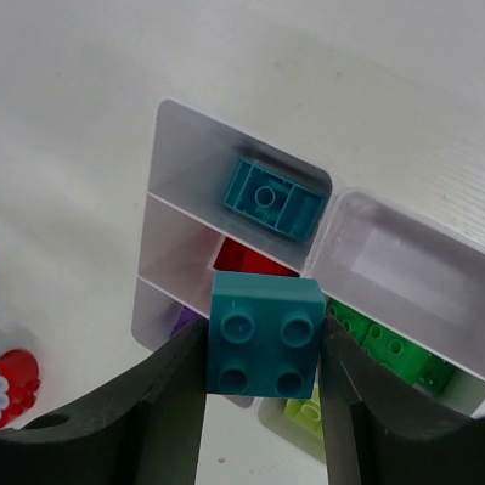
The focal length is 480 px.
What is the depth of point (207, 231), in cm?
33.2
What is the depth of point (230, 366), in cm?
13.3
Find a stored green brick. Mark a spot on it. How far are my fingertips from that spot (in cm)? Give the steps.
Where the fingertips would meet: pixel (263, 327), depth ≈ 14.9 cm
Stored green brick: pixel (404, 357), depth ≈ 26.2 cm
Forward = object depth − fingertip depth = 26.2 − 14.9 = 11.3 cm
Right of the fingertips ≈ 7.3 cm
Down from the fingertips ≈ 3.2 cm
Total distance = √(forward² + right² + down²) = √(11.3² + 7.3² + 3.2²) = 13.8 cm
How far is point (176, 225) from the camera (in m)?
0.289
